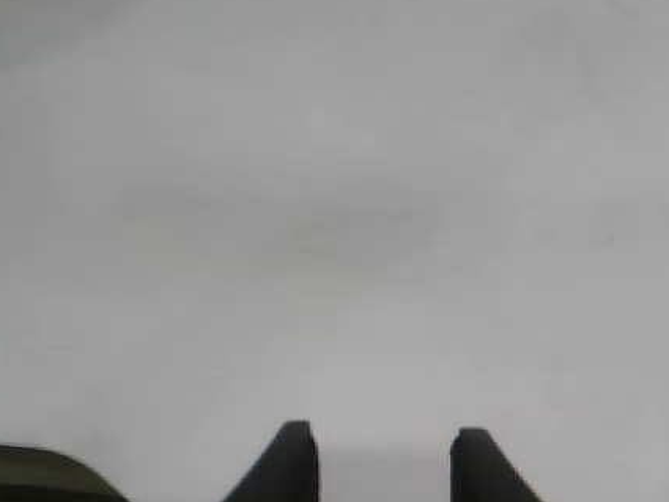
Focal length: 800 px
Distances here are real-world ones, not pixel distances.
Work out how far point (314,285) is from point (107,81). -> 121 mm.
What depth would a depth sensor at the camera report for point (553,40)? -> 334 mm.
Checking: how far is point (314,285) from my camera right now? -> 310 mm.
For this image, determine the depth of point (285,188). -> 322 mm.
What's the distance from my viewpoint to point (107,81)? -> 340 mm.
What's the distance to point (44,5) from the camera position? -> 351 mm.
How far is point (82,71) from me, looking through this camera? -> 342 mm.
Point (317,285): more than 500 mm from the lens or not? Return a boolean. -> False
